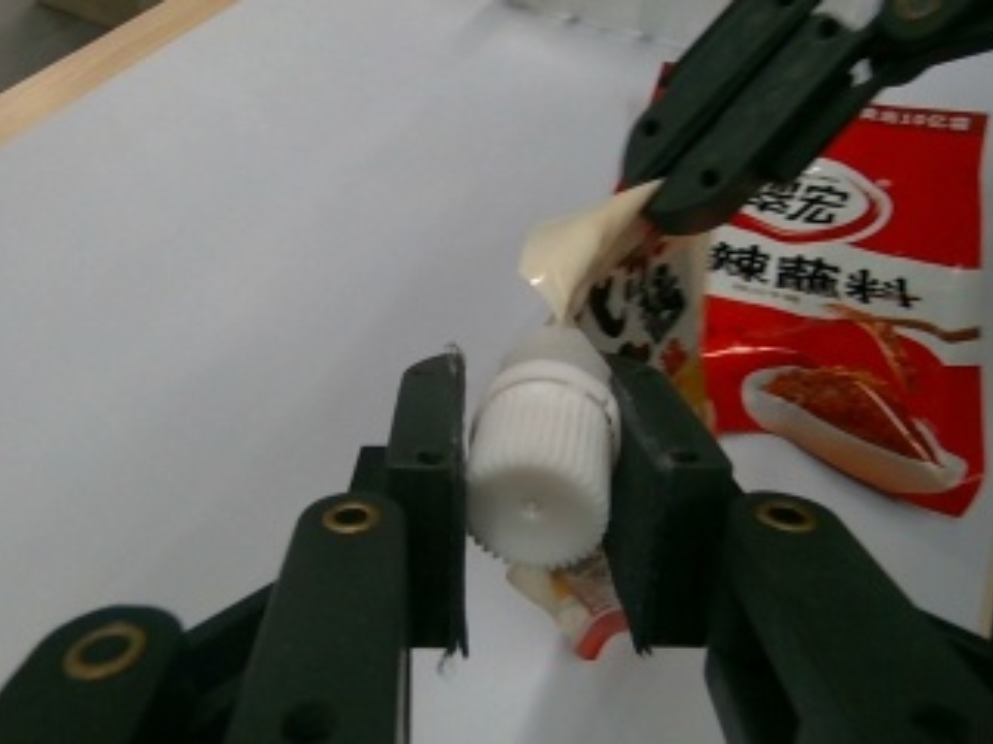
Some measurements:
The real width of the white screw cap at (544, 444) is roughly 1.9 cm.
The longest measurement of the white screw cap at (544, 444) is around 3.5 cm.
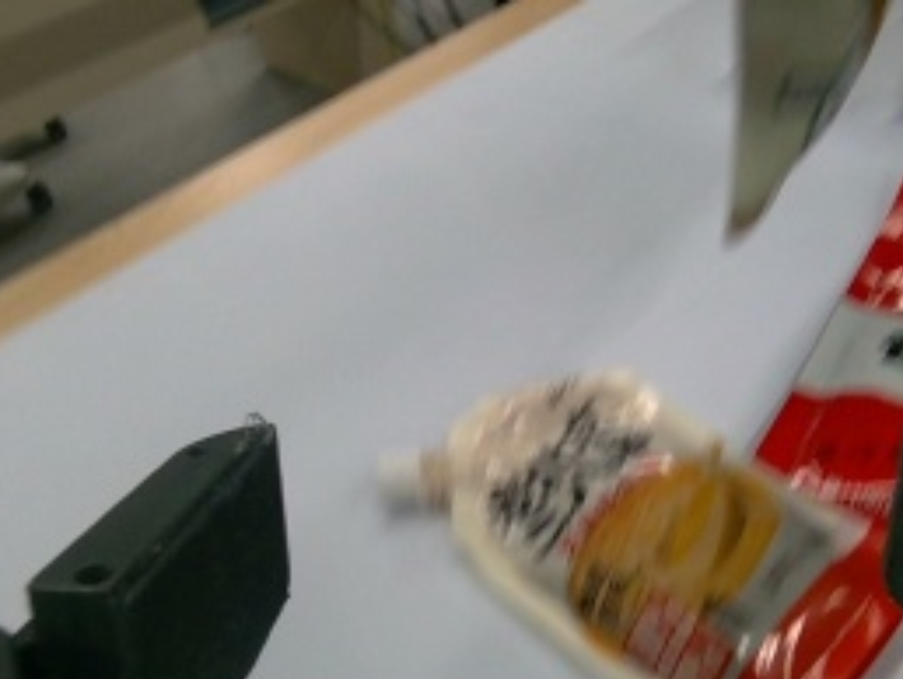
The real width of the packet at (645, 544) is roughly 9.1 cm.
